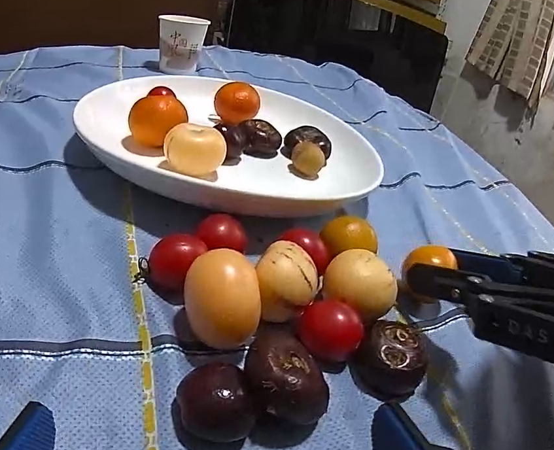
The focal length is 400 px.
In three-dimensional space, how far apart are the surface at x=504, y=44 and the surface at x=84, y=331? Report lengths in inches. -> 69.2 inches.
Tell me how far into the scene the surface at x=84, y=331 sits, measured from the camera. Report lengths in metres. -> 0.164 metres.
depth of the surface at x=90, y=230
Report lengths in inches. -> 8.8 inches.
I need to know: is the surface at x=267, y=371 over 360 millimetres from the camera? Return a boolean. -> False
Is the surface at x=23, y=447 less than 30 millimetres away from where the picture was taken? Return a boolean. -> False
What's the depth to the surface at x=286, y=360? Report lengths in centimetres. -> 15.4 centimetres.
